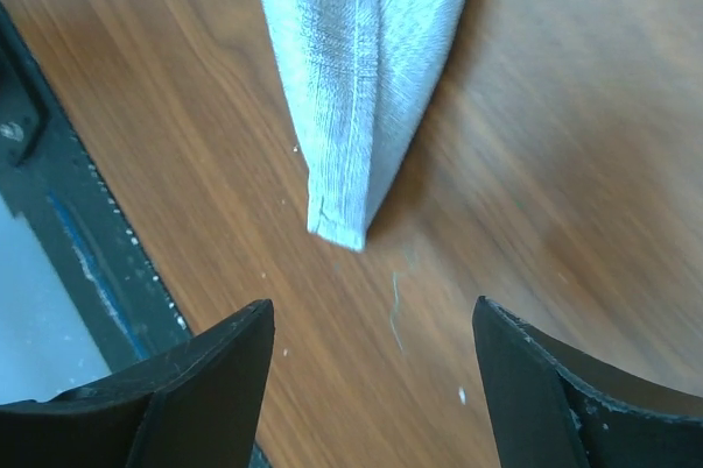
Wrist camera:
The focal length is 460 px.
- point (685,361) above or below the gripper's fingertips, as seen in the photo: below
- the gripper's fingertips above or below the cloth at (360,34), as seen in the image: below
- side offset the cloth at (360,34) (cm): 0.5 left
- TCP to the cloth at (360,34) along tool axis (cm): 9.1
